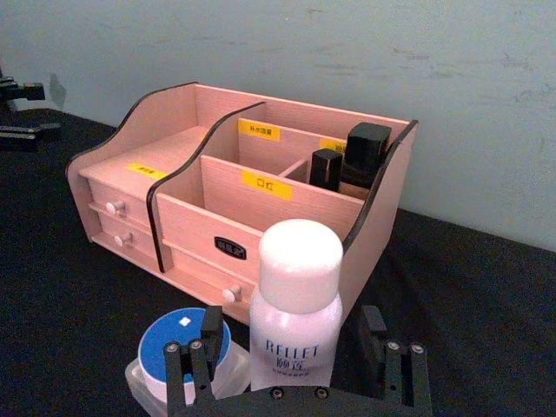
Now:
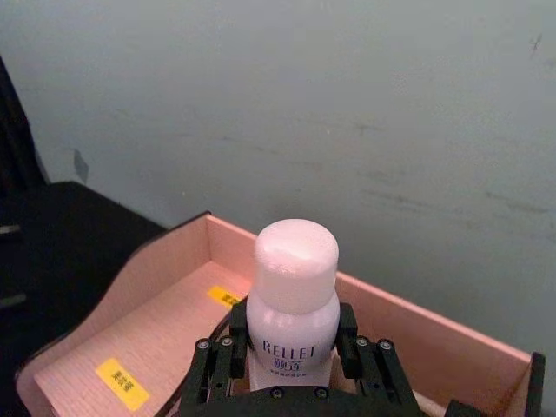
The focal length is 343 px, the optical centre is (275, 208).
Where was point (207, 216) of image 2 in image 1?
[195, 85]
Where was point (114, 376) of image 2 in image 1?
[139, 169]
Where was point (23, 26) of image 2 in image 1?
out of view
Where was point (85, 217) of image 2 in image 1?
[69, 130]
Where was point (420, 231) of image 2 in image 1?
[352, 90]
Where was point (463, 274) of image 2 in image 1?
hidden
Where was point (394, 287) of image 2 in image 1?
hidden
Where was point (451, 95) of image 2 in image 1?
out of view
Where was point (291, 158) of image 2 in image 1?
[258, 46]
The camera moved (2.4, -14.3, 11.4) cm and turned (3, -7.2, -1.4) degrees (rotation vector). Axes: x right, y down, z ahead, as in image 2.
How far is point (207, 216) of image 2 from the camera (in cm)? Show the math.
Same point in image 1: (195, 85)
Lens distortion: small
Corrected for the turn = (195, 85) rotated by (-3, 7.2, 1.4) degrees = (243, 106)
Shift in y = 106 - 216 = -110 px
Pixels from centre = 106 - 208 = -102 px
Depth = (focal length × move down - pixels from centre × move ahead) / shift = (343 × (-14.3) - (-102) × 11.4) / (-110) = (-4904.9 - (-1162.8)) / (-110) = -3742.1 / (-110) = 34.0 cm
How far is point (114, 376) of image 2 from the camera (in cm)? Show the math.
Same point in image 1: (139, 169)
Lens distortion: small
Corrected for the turn = (139, 169) rotated by (-3, 7.2, 1.4) degrees = (188, 186)
Shift in y = 186 - 376 = -190 px
Pixels from centre = 186 - 208 = -22 px
Depth = (focal length × move down - pixels from centre × move ahead) / shift = (343 × (-14.3) - (-22) × 11.4) / (-190) = (-4904.9 - (-250.8)) / (-190) = -4654.1 / (-190) = 24.5 cm
